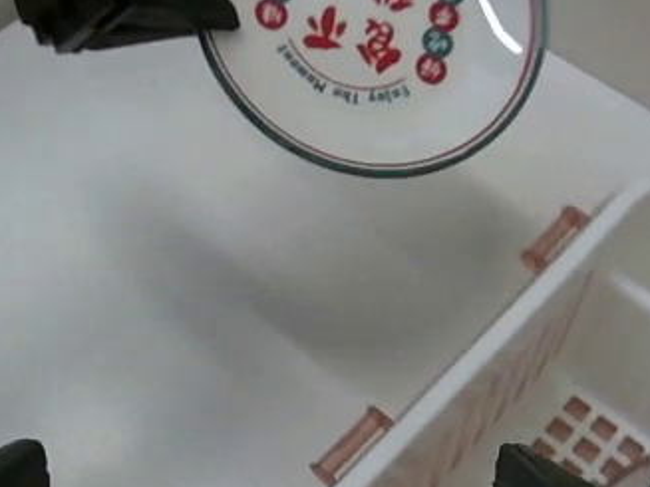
### right or left: which way should the red-character plate near (384, 52) be moved, in this photo, to come into line with the gripper?
left

### Would the fingertips overshoot the red-character plate near (384, 52) if the gripper advanced 68 cm? Write 1 for yes and 0 for no.
1

